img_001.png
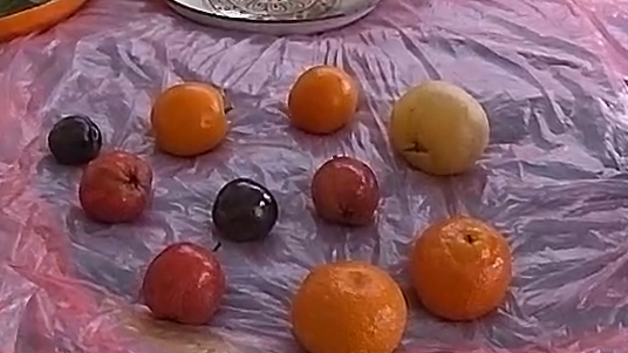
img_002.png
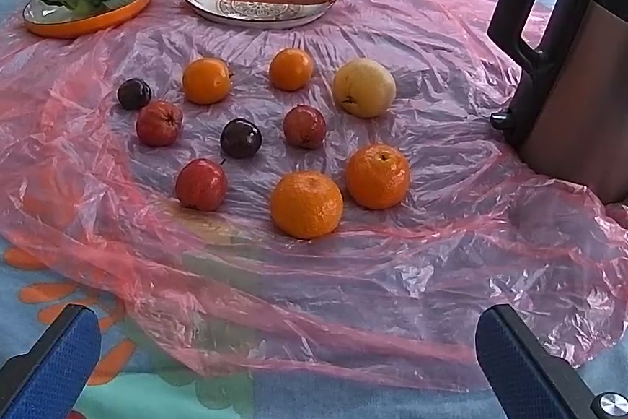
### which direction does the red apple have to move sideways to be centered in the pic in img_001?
Right.

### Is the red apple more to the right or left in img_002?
Left.

